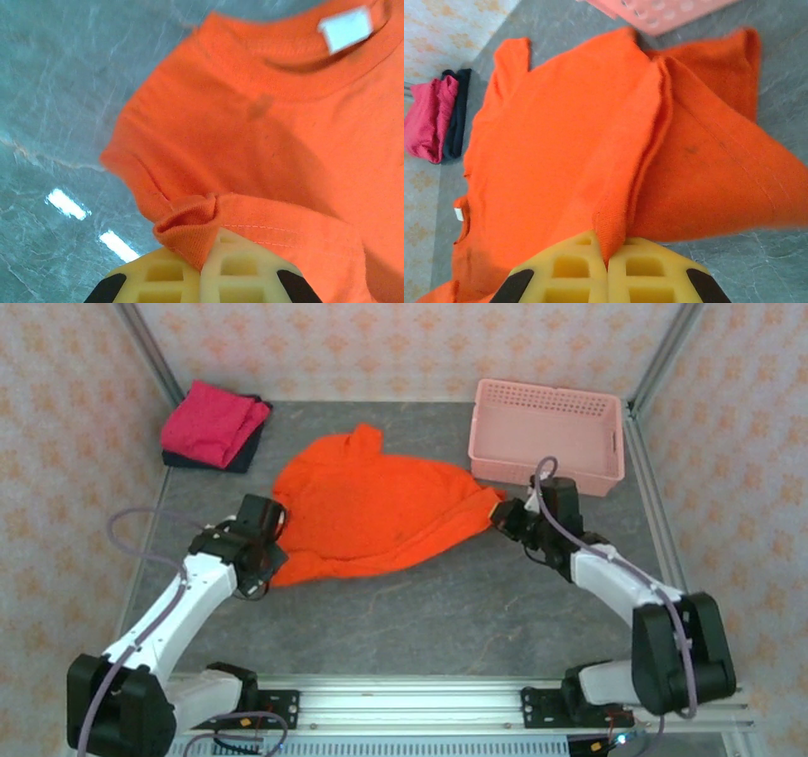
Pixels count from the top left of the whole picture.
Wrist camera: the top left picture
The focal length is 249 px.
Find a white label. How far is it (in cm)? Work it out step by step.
Pixel: (344, 28)
Opposite edges: (341, 13), (352, 45)
Size in the image = √((352 - 341)² + (45 - 13)²) = 34 px
Actual size ≈ 2.3 cm
Distance = focal length · actual size / size in the image = 249 · 2.3 / 34 = 16.8 cm
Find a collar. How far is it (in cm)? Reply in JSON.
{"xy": [297, 53], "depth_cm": 17.2}
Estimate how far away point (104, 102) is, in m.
0.174
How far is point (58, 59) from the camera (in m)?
0.168
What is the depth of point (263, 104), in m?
0.174
